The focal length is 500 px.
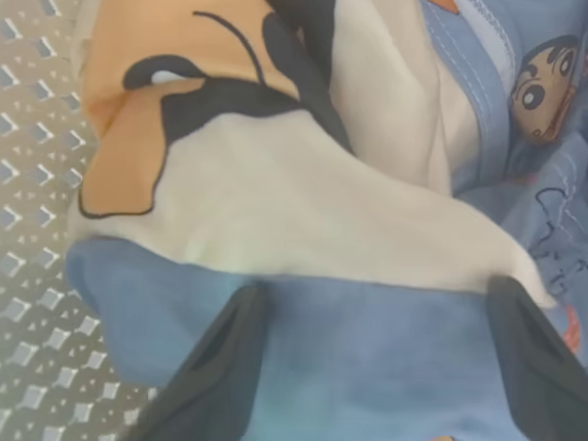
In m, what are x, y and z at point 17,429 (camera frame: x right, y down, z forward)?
(-0.063, 0.049, 0.128)

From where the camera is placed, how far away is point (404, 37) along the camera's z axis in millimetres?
130

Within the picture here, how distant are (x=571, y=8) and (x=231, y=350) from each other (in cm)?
16.4

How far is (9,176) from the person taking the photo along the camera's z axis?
0.13 meters

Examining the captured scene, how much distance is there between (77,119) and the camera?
0.489ft

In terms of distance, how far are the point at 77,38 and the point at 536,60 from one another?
0.455 ft

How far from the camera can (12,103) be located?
133 mm

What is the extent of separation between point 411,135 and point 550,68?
0.08 m

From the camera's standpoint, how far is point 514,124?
0.526ft

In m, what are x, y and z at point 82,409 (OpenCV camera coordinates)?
(-0.055, 0.050, 0.144)

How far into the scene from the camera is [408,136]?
0.418 feet

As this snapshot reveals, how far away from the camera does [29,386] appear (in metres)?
0.13

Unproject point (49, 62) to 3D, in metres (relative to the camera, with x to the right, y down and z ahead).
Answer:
(-0.059, -0.039, 0.139)

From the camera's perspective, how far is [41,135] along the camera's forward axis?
0.459ft

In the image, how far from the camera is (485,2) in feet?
0.53
